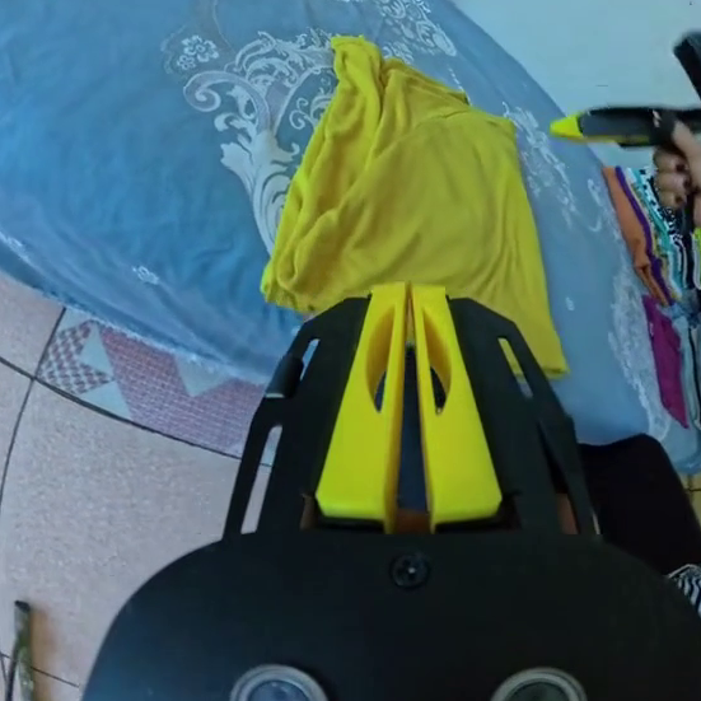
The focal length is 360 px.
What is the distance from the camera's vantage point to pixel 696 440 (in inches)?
48.86

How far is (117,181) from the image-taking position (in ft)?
1.074

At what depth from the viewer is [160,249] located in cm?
37.1

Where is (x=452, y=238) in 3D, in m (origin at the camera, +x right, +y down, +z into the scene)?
(0.154, -0.170, 0.510)

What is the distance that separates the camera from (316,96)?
1.655 feet

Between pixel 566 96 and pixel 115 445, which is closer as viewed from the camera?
pixel 115 445

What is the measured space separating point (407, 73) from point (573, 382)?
75.6cm

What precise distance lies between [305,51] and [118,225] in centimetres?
48.5

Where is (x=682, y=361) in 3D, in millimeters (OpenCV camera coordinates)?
(1642, 123, 1291)

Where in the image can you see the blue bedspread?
(62, 62)

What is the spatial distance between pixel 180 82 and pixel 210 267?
0.276 metres

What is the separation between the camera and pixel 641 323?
3.510 ft

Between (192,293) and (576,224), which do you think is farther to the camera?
(576,224)

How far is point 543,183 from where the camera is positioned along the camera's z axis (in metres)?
0.870

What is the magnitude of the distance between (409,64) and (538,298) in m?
0.661

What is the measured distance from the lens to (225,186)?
38.7 centimetres

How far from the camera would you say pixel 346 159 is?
1.486 ft

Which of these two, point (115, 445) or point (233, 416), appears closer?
point (115, 445)
